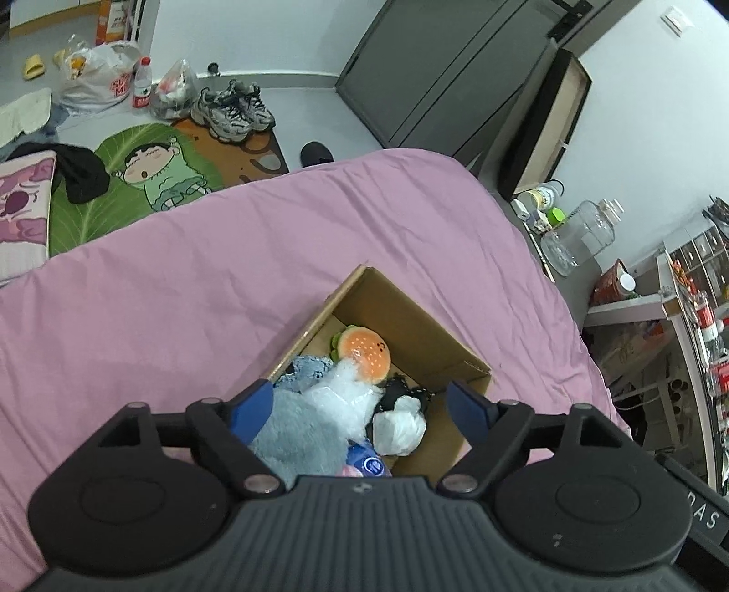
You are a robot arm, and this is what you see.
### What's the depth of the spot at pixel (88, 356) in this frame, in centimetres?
I'd estimate 21.6 centimetres.

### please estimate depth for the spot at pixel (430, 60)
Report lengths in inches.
Around 40.2 inches.

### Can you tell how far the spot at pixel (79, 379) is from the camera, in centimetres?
About 20.4 centimetres from the camera.

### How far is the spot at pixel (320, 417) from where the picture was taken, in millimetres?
I'd estimate 226 millimetres.

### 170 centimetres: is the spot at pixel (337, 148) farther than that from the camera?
no

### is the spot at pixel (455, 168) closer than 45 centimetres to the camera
no

